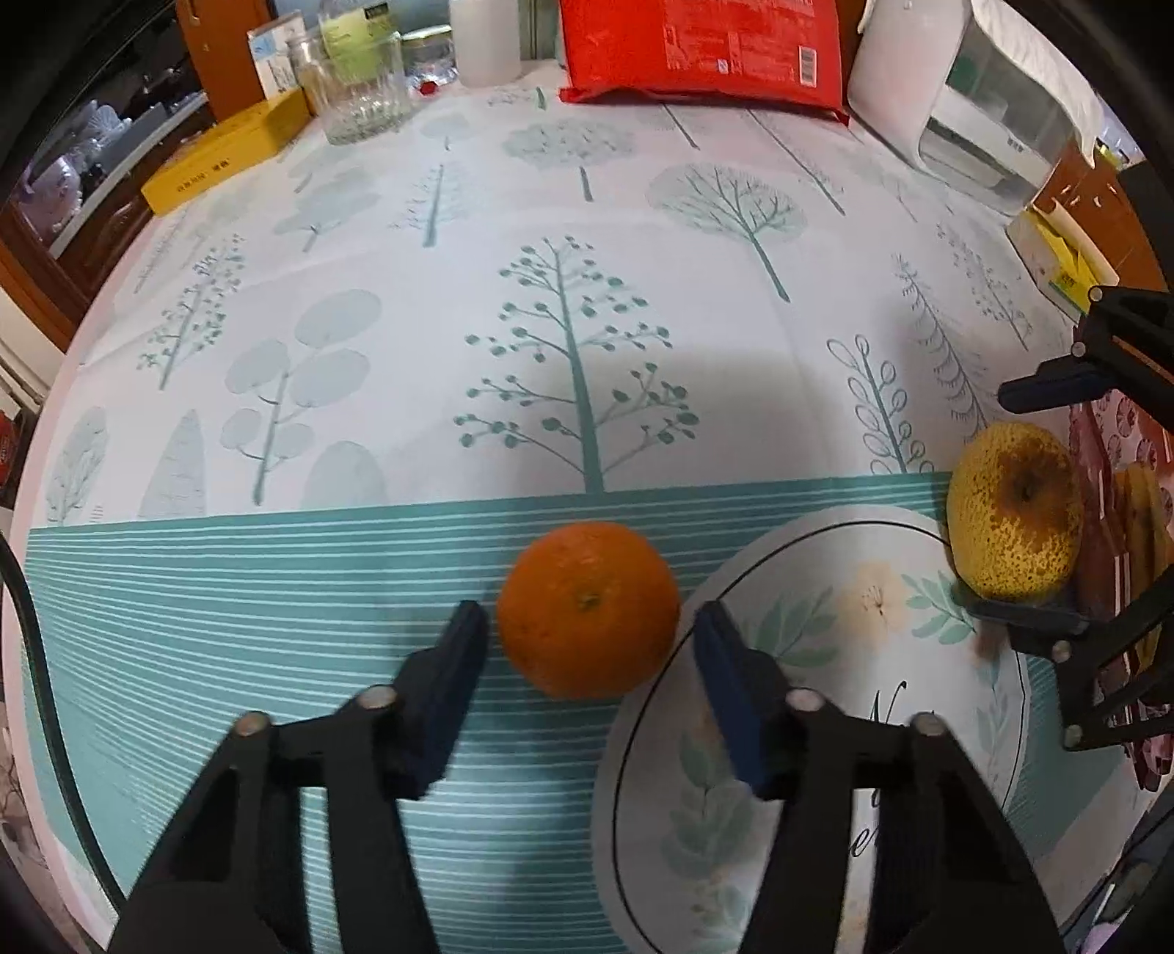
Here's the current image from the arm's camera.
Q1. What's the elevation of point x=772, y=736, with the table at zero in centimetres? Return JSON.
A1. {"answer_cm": 5.7}

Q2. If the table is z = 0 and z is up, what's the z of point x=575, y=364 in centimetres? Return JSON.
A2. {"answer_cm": 0.0}

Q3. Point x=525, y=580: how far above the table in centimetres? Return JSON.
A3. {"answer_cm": 3.1}

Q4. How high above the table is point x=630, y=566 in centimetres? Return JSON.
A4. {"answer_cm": 3.2}

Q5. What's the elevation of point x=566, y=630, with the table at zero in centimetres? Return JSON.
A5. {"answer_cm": 3.4}

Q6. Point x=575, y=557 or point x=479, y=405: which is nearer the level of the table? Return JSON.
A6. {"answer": "point x=479, y=405"}

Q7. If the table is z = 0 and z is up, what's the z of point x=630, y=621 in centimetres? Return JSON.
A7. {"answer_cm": 3.3}

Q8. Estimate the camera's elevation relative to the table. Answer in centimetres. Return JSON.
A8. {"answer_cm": 13.5}

